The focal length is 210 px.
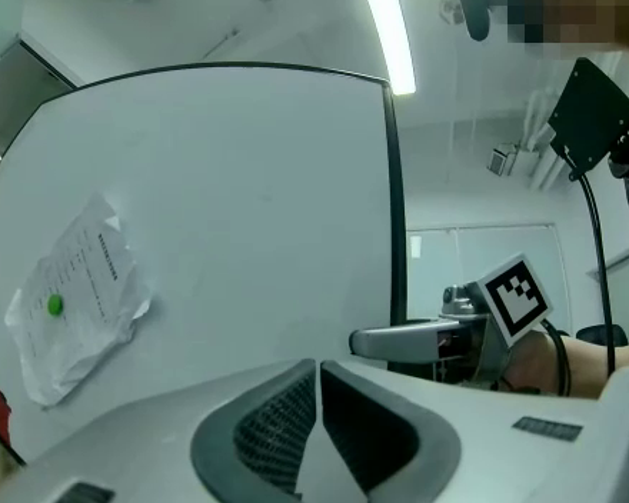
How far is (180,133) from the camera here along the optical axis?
29.1 centimetres

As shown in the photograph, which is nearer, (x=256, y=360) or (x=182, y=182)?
(x=256, y=360)

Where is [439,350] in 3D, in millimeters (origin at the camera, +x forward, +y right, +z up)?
(169, 113, -91)

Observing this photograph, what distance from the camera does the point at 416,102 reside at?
204.1cm

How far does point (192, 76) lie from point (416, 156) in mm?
2748

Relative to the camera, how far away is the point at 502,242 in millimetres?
1824

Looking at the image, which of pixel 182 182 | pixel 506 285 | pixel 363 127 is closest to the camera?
pixel 506 285

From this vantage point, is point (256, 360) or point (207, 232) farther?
point (207, 232)

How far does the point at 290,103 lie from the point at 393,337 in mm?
385

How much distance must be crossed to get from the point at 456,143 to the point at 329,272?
303.2 cm

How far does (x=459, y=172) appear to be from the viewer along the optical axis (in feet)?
7.21

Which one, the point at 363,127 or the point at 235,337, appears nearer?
the point at 235,337

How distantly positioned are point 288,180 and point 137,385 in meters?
0.30

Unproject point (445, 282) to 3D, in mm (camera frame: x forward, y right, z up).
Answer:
(1974, 1327, -313)

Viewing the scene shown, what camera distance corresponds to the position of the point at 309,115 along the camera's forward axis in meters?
0.32

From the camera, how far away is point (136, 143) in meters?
0.28

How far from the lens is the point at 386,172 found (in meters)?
0.29

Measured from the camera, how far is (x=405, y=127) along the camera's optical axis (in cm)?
243.7

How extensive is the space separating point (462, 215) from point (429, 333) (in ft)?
8.17

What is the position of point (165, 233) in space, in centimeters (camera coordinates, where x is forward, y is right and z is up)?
(23.9, -18.5, 2.2)

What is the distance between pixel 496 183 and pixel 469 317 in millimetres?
2802

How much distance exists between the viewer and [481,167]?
2096mm

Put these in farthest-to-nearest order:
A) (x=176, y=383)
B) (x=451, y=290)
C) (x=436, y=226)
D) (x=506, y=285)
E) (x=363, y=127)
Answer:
1. (x=436, y=226)
2. (x=363, y=127)
3. (x=451, y=290)
4. (x=176, y=383)
5. (x=506, y=285)
